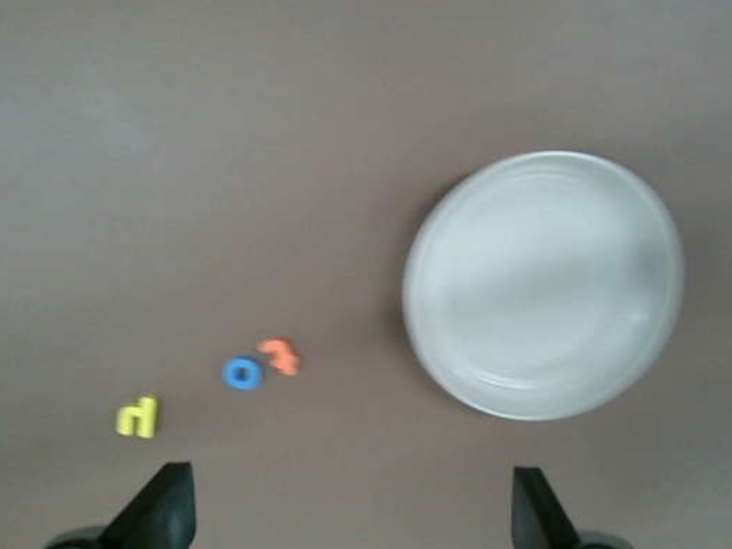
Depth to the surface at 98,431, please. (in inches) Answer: 16.7 inches
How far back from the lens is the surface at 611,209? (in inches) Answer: 15.1 inches
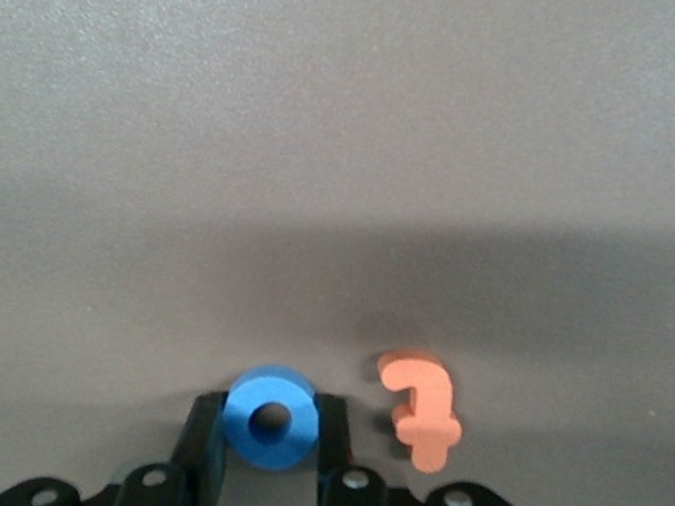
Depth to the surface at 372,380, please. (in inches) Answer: 6.4 inches
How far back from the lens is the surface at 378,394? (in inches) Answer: 6.4 inches
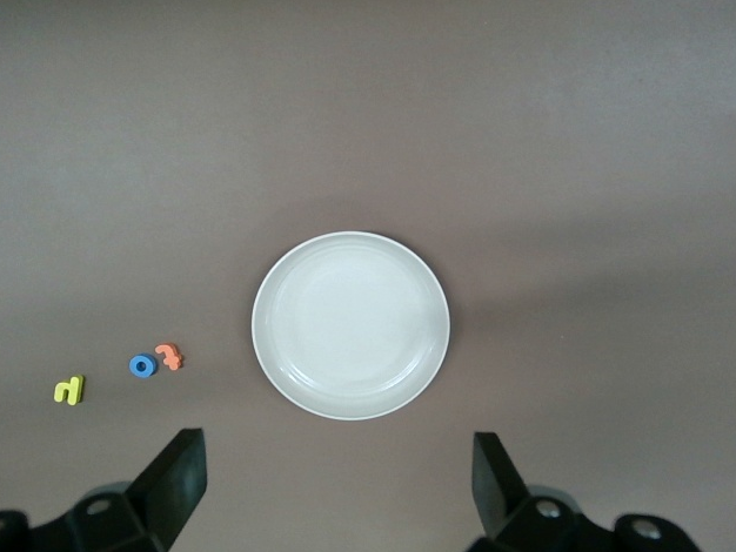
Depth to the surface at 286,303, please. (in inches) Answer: 18.5 inches
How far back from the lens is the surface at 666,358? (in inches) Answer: 19.2 inches
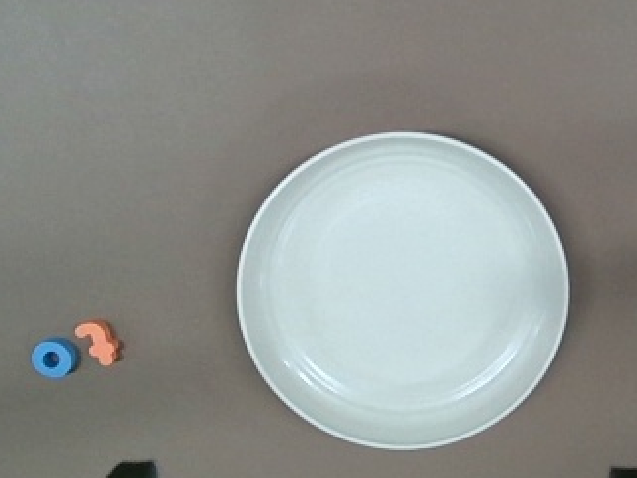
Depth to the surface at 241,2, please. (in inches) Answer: 17.8 inches
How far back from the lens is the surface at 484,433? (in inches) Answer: 19.5 inches
